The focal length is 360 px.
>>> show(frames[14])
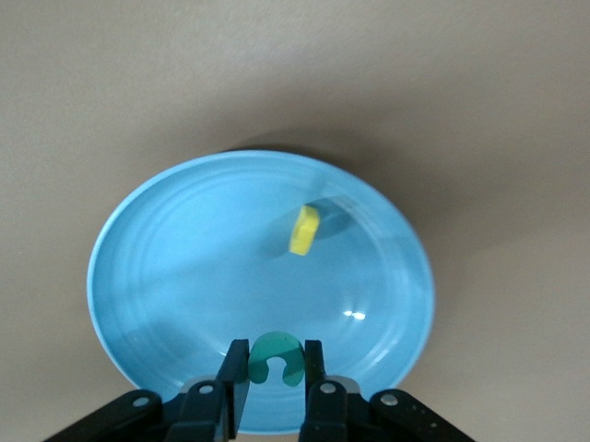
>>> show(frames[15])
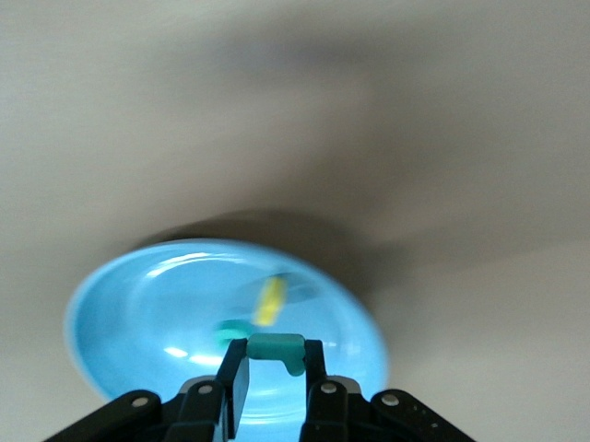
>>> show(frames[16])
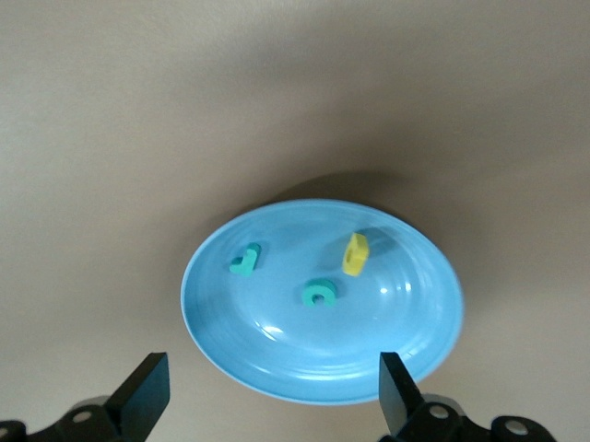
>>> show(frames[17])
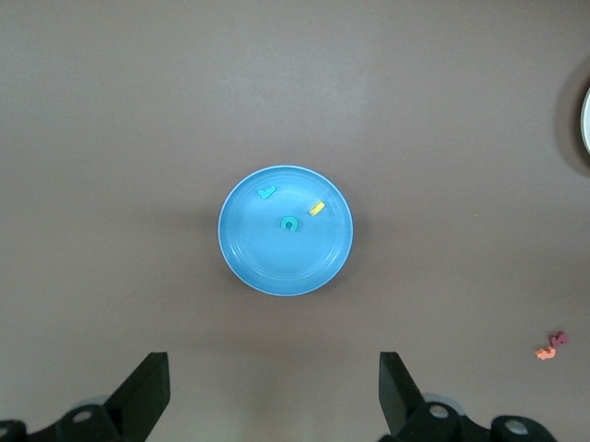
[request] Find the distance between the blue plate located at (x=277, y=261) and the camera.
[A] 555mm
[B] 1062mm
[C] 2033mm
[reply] A
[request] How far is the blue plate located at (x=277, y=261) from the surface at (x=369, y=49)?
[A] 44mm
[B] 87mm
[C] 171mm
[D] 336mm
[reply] D
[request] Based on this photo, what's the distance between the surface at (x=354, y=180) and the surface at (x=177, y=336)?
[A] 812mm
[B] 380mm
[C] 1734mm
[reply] B
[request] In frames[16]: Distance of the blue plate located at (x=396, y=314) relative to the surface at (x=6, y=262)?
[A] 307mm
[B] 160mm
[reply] A
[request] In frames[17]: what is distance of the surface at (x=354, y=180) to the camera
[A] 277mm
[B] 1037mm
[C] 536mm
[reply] C
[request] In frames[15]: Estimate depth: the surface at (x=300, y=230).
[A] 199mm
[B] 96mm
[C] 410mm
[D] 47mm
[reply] A
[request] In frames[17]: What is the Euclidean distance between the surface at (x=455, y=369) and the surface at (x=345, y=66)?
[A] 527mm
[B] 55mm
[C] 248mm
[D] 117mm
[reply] A
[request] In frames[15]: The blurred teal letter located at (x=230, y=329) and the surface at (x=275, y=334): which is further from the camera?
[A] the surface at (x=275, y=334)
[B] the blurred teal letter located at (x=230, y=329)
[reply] B
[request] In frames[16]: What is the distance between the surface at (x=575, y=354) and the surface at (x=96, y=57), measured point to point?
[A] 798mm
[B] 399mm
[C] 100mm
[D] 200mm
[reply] B
